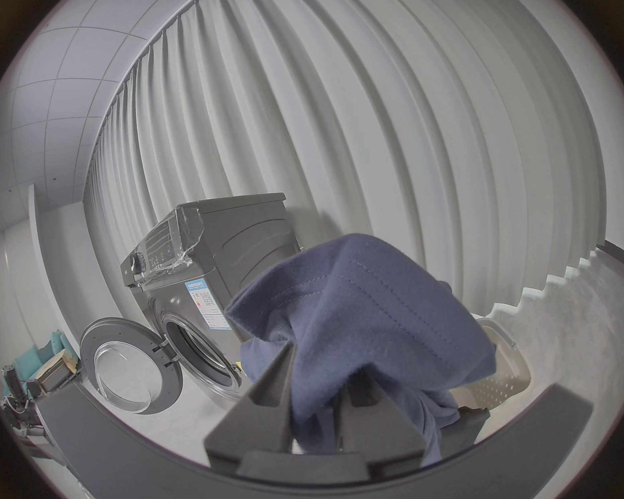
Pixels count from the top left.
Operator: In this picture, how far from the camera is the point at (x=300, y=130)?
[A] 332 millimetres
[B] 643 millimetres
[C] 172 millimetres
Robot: B
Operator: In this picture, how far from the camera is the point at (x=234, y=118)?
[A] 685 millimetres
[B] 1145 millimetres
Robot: A
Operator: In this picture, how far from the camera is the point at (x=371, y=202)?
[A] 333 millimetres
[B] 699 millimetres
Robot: B
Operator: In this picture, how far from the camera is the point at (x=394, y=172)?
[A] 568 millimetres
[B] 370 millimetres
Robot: A
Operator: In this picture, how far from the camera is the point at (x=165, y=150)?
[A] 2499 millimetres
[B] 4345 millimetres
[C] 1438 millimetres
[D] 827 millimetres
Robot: D
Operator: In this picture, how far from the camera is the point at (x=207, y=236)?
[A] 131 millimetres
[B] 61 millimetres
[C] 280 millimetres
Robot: C
